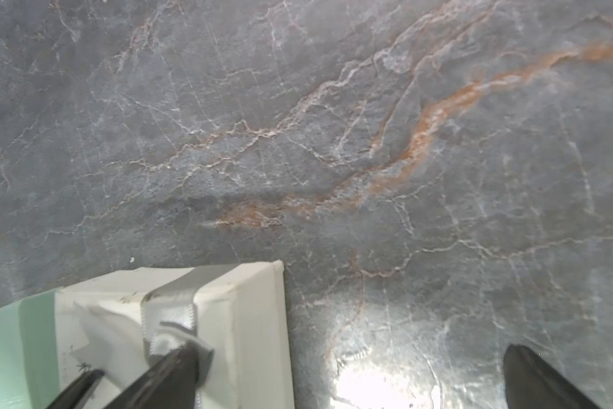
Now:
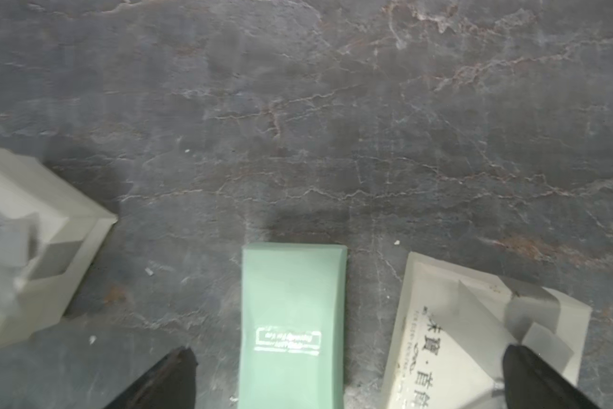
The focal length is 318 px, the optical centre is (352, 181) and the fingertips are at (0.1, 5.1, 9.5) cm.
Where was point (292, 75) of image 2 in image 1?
[1, 118]
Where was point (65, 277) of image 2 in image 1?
out of view
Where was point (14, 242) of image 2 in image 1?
out of view
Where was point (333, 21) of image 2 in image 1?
[16, 42]
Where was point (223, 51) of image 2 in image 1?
out of view
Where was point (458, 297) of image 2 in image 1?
[92, 321]
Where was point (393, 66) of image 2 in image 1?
[76, 63]
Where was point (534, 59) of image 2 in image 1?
out of view
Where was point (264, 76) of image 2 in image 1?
out of view
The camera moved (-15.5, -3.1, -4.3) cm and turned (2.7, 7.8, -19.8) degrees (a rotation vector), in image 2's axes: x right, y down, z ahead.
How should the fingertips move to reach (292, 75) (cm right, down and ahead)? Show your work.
Same point in image 1: (1, 118)
Lens distortion: small
With the camera's turn undone = (1, 118) rotated by (-2.7, -7.8, 19.8) degrees = (-53, -17)
Disparity in x = -53 - 292 = -345 px
Pixels from centre = -53 - 352 = -405 px
Depth = (focal length * move right - pixels from centre * move ahead) / disparity = (318 * (-15.5) - (-405) * (-4.3)) / (-345) = (-4929 - 1741.5) / (-345) = -6670.5 / (-345) = 19.3 cm
Right of the camera: about -3.6 cm
Down from the camera: about -6.0 cm
From the fingertips = (right, down, depth) - fingertips = (-3.6, -6.0, 19.3) - (0.1, 5.1, 9.5) = (-3.7, -11.1, 9.8) cm
Between the fingers? no
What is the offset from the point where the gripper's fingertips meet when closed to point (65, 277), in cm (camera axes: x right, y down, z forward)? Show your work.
Same point in image 1: out of view, so can't triangulate
Estimated depth: about 18.4 cm
Right of the camera: about -16.6 cm
Down from the camera: about 5.2 cm
From the fingertips = (right, down, depth) - fingertips = (-16.6, 5.2, 18.4) - (0.1, 5.1, 9.5) = (-16.7, 0.1, 8.9) cm
Between the fingers? no
